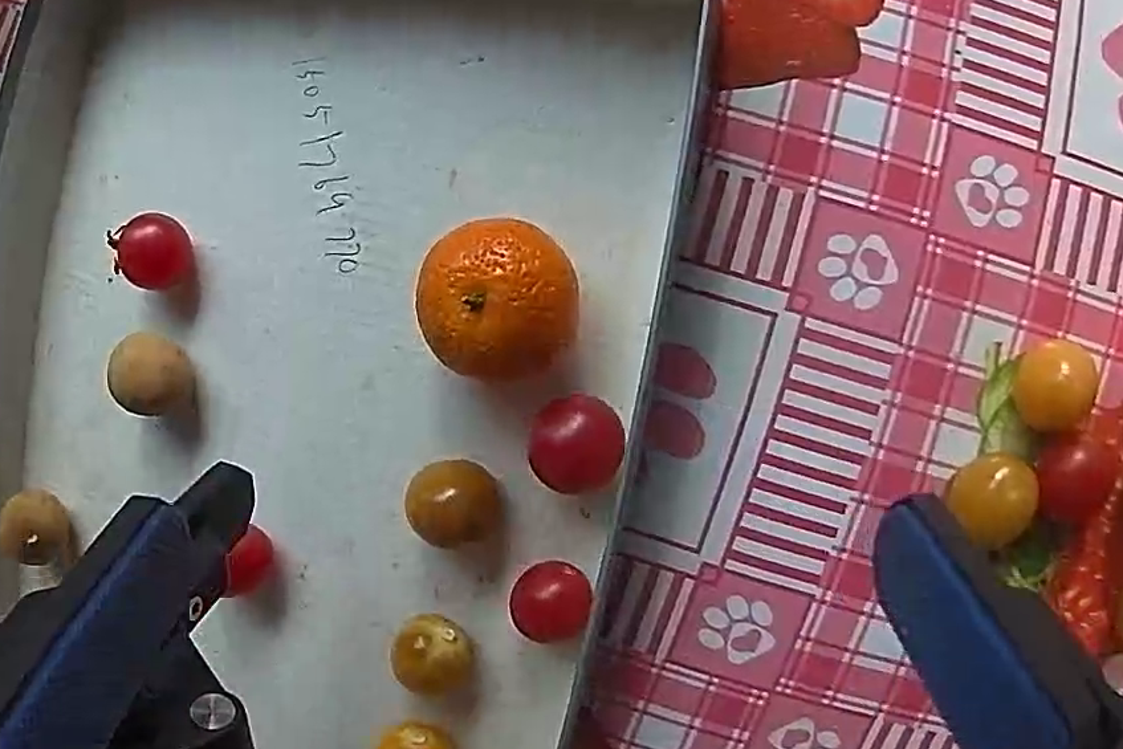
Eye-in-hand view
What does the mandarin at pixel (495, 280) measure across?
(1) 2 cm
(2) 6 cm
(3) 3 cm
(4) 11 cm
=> (3) 3 cm
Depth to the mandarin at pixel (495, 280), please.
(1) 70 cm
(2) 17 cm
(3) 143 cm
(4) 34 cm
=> (2) 17 cm
